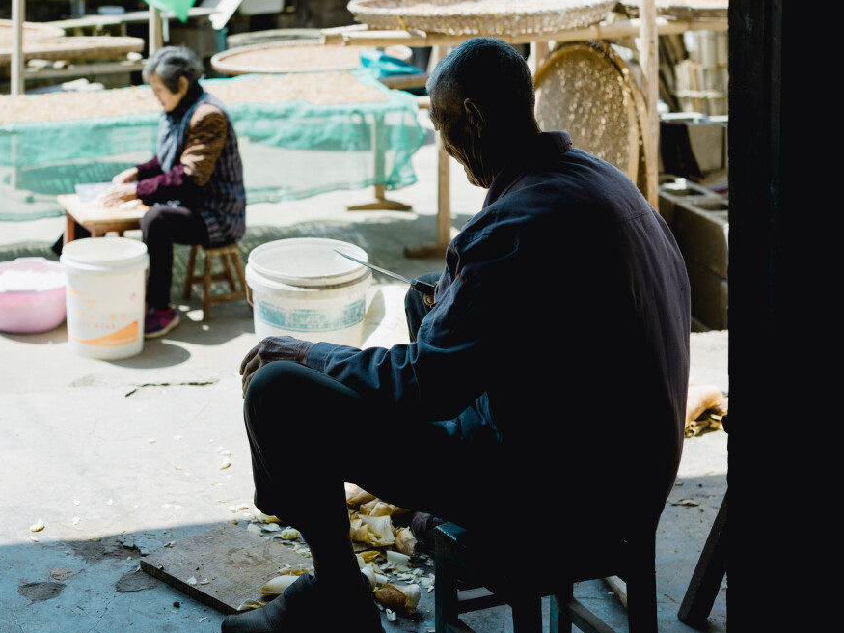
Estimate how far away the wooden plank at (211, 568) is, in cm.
289.5
